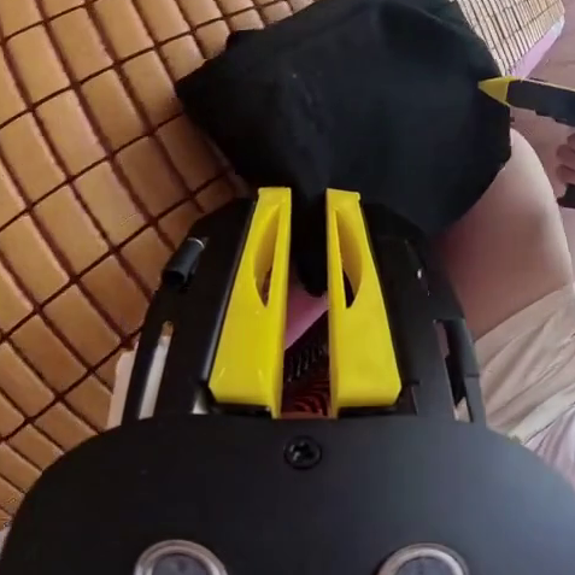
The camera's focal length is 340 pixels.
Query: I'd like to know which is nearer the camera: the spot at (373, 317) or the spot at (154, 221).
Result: The spot at (373, 317).
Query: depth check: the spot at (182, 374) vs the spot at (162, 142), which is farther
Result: The spot at (162, 142).
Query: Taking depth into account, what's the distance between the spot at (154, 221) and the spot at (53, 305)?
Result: 7 centimetres.
